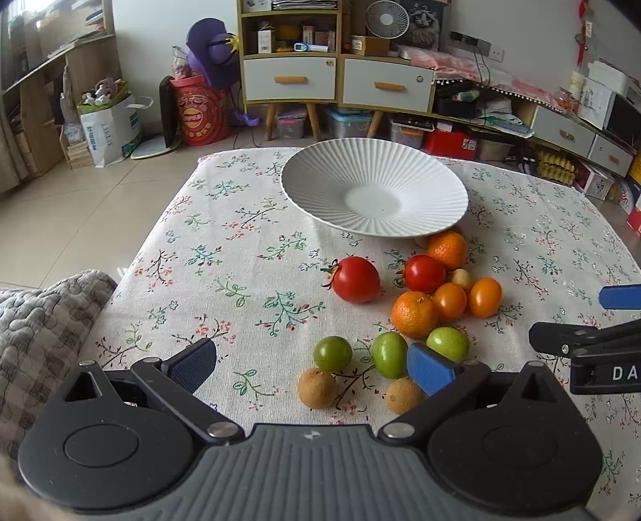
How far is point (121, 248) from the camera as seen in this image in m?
0.795

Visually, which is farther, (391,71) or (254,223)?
(391,71)

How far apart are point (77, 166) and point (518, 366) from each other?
1.937 metres

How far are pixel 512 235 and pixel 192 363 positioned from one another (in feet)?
1.243

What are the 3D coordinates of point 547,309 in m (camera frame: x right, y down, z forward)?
(0.244, 0.036, 0.237)

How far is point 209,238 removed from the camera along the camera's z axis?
12.00 inches

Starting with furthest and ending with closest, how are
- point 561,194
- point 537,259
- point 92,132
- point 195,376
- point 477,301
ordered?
point 92,132 → point 561,194 → point 537,259 → point 477,301 → point 195,376

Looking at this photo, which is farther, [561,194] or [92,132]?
[92,132]

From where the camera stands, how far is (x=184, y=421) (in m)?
0.062

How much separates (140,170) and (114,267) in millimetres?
606

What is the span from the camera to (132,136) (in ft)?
3.910

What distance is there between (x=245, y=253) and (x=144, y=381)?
219 mm

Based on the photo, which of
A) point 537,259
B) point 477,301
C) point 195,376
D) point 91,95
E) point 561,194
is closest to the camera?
point 195,376

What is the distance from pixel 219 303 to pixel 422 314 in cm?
16.4

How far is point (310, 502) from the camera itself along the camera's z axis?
4.0 cm

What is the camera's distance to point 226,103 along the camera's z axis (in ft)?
3.837

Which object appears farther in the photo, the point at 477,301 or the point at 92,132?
the point at 92,132

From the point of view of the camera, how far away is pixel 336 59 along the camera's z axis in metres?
0.906

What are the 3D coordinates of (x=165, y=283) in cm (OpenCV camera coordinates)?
(-14.0, 0.9, 26.2)

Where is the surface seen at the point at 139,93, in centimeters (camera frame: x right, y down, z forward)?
(-92.3, -97.0, 118.6)

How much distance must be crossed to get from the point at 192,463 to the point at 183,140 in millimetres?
1503

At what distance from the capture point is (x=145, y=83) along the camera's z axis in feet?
3.782

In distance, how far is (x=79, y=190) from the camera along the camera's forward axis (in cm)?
105.6
